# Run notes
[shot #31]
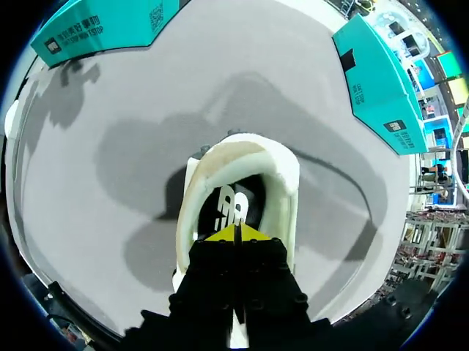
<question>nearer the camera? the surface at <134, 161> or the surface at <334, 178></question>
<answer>surface at <134, 161></answer>
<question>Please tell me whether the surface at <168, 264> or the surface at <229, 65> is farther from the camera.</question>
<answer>surface at <229, 65></answer>
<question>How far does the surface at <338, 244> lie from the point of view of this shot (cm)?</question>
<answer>22.2</answer>
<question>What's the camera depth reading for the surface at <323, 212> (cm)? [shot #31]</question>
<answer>21.3</answer>
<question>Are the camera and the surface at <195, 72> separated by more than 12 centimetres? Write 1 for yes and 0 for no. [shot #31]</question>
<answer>1</answer>
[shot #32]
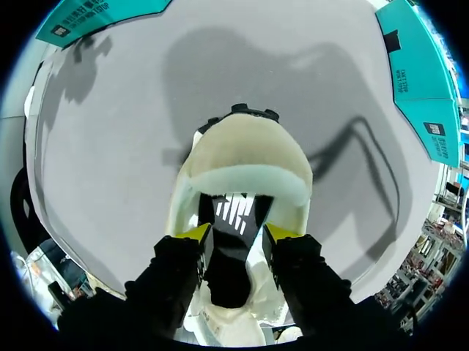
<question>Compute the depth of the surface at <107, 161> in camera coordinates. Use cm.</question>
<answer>15.3</answer>
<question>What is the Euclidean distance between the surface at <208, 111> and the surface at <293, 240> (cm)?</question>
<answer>13.8</answer>
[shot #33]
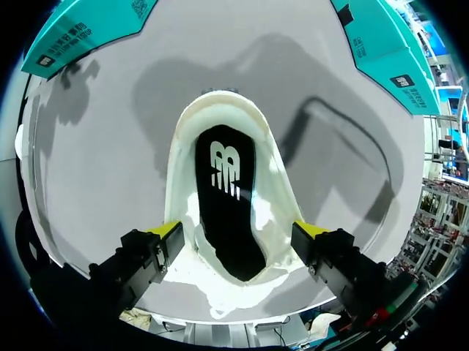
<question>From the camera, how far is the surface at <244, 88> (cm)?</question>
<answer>17.9</answer>
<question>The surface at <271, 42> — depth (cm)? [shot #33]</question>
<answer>17.2</answer>
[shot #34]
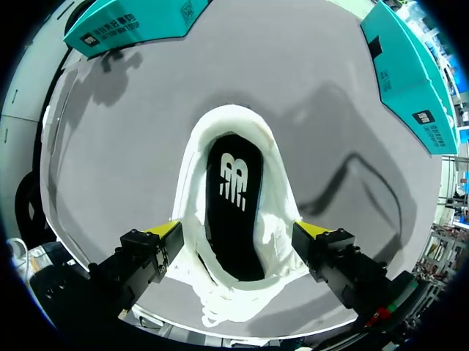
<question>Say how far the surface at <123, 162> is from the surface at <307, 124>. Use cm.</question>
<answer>28.5</answer>
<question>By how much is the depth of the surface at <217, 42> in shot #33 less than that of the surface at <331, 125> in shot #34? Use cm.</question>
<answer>3.1</answer>
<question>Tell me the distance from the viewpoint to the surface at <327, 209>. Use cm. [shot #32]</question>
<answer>17.7</answer>
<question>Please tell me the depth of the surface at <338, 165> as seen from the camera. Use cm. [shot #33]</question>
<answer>21.1</answer>
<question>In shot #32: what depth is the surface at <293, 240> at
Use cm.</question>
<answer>8.0</answer>
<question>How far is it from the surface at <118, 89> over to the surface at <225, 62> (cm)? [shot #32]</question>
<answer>14.1</answer>
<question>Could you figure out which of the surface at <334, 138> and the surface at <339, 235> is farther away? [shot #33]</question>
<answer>surface at <334, 138></answer>
